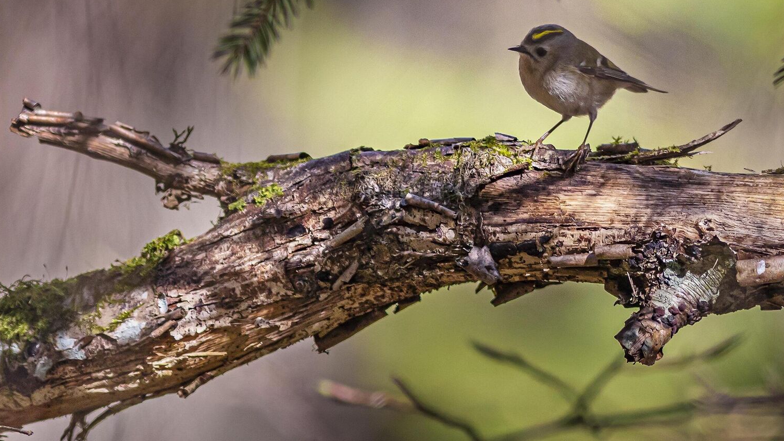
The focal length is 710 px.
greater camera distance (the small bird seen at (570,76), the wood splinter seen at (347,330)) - the small bird
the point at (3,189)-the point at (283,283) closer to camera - the point at (283,283)
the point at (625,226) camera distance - 30.4 cm
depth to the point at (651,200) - 30.8 cm
